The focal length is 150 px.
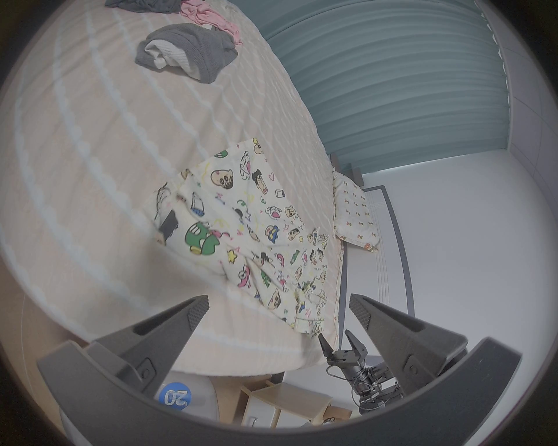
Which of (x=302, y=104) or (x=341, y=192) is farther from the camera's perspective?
(x=341, y=192)

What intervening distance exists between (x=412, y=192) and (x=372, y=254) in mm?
773

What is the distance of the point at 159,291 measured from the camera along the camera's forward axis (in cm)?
14.2

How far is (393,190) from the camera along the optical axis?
1232mm

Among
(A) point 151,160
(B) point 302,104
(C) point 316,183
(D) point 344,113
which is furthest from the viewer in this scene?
(D) point 344,113

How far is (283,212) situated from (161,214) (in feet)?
1.024

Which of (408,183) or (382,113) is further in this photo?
(408,183)

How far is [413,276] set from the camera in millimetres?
726

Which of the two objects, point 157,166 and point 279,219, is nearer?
point 157,166

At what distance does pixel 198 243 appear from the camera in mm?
186

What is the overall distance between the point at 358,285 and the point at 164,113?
117.9 cm

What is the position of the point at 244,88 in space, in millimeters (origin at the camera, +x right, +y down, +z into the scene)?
(-101, -407, 355)

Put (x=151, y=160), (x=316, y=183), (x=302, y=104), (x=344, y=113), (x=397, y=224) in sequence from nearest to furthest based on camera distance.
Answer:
(x=151, y=160) < (x=316, y=183) < (x=302, y=104) < (x=397, y=224) < (x=344, y=113)

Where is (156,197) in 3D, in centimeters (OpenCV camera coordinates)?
(-14.8, -3.2, 15.1)

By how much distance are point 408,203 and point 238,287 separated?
1487 mm

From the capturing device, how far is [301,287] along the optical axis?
1.438ft

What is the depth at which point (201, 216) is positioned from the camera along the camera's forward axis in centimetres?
18.9

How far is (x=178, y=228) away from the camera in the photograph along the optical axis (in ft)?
0.543

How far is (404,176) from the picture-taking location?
1.260 meters

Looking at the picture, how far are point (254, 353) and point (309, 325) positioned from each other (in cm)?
21.5

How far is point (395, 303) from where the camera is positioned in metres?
0.687

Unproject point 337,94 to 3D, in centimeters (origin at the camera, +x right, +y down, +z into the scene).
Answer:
(54.0, -116.5, 104.6)

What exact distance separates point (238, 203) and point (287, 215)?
0.641ft
